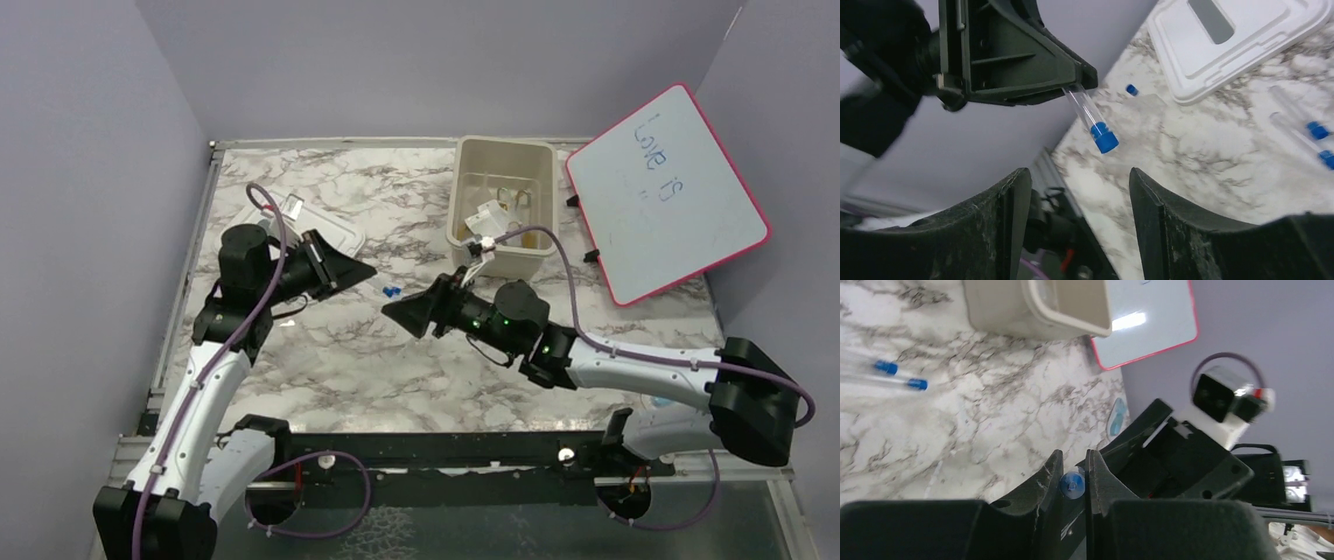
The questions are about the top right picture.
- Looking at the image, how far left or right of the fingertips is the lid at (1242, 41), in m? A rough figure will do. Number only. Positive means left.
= -0.23
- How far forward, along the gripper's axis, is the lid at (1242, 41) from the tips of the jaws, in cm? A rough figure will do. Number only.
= 26
